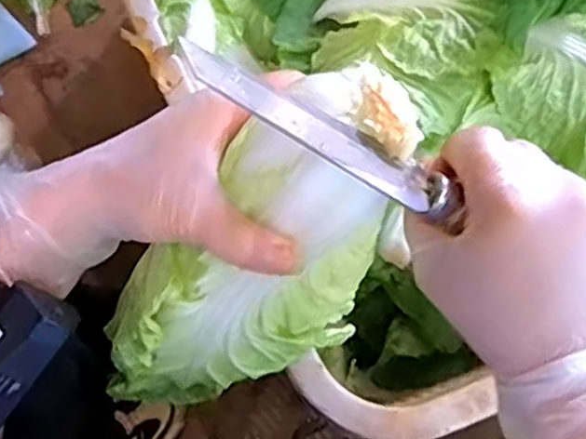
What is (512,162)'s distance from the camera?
0.875 ft

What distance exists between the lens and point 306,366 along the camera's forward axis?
18.36 inches

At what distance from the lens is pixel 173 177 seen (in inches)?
11.83

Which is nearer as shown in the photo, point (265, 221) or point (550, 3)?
point (265, 221)

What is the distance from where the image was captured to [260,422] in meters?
0.805

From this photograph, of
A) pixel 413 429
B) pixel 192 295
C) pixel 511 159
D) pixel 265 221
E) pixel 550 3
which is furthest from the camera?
pixel 550 3

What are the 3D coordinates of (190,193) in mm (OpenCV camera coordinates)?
(-44, -11, 296)

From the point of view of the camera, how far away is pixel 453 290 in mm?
281

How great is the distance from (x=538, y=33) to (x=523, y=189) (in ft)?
1.188

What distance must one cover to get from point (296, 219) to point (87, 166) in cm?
10.2

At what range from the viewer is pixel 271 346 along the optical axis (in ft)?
1.162

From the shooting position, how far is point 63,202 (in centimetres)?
31.3

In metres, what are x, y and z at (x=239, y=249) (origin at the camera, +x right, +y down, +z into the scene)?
(-0.022, 0.013, 0.294)

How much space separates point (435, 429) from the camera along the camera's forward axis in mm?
461

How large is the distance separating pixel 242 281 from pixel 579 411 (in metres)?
0.145

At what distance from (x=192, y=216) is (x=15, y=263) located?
0.088m

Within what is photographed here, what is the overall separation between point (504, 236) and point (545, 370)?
0.050 meters

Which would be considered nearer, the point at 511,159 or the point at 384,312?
the point at 511,159

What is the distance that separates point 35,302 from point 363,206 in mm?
146

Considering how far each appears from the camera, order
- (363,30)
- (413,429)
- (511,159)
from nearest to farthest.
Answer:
(511,159) < (413,429) < (363,30)

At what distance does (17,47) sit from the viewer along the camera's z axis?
900mm

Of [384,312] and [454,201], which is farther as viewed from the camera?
[384,312]

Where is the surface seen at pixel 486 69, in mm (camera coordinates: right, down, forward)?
(152, -119, 572)
